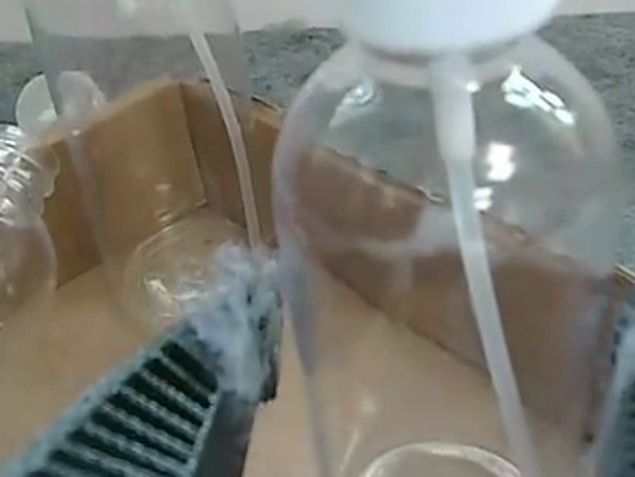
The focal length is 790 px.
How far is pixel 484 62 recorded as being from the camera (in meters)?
0.082

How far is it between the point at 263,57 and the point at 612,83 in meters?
0.124

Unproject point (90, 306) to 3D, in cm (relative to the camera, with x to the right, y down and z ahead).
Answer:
(-5.6, 1.7, 19.7)

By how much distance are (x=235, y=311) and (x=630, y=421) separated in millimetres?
48

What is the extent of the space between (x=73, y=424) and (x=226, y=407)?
0.060ft

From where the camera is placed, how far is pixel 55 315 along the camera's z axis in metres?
0.196

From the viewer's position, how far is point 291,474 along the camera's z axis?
0.160 m

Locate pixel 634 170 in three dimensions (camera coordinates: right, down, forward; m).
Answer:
(0.090, -0.019, 0.227)

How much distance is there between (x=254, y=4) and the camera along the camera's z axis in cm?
31.0

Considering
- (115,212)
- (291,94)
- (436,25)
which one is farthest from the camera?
(291,94)

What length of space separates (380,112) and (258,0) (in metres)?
0.239

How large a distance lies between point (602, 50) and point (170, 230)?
16.9 cm

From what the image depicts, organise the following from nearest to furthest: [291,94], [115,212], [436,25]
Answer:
1. [436,25]
2. [115,212]
3. [291,94]

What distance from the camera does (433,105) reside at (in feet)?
0.274

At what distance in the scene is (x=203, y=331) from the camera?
0.335 feet

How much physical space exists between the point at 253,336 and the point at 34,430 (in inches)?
3.58

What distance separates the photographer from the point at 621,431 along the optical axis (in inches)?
3.47

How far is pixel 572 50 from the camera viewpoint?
28.0cm

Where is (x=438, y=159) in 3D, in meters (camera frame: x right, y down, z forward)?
(0.013, -0.009, 0.088)

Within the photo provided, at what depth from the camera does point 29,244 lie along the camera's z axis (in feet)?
0.554

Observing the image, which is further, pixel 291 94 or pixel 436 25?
pixel 291 94
